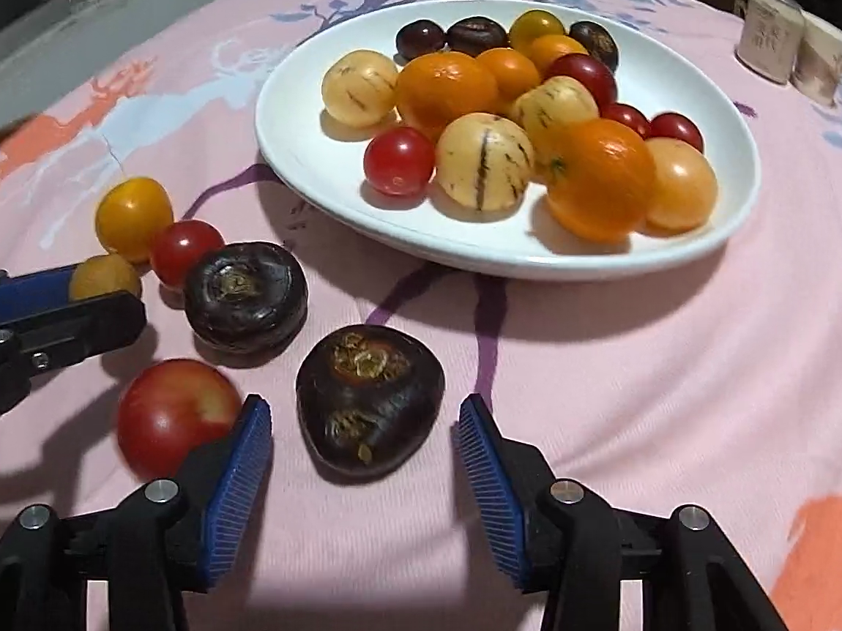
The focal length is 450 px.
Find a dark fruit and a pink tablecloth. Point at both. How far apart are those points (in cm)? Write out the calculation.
Dark fruit: at (370, 400), depth ≈ 11.8 cm
Pink tablecloth: at (621, 378), depth ≈ 13.1 cm
Offset across the image ≈ 8.4 cm
Depth offset = 13.1 − 11.8 = 1.3 cm
Distance = √(offset across the image² + depth offset²) = √(8.4² + 1.3²) = 8.5 cm
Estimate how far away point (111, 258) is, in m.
0.137
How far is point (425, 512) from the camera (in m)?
0.116
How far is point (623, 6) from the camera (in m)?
0.357
